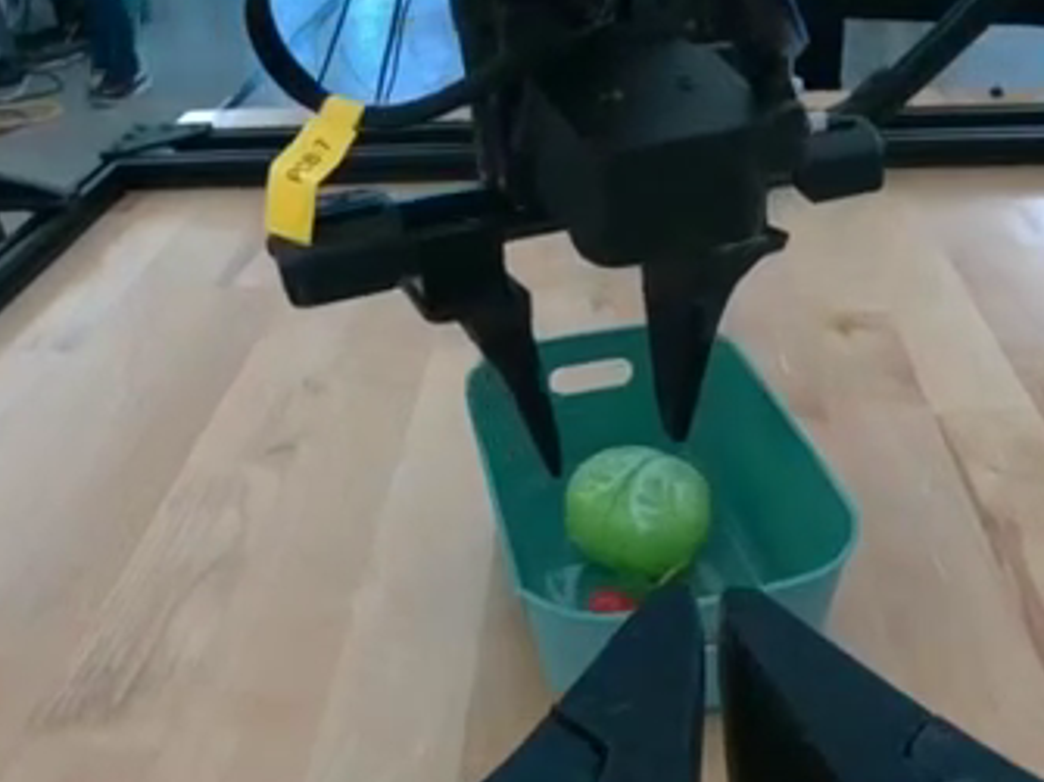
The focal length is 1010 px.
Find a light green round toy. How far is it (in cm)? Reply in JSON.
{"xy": [637, 490], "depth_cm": 33.3}
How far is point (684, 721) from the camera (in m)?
0.074
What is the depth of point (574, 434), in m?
0.383
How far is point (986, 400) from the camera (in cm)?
44.2
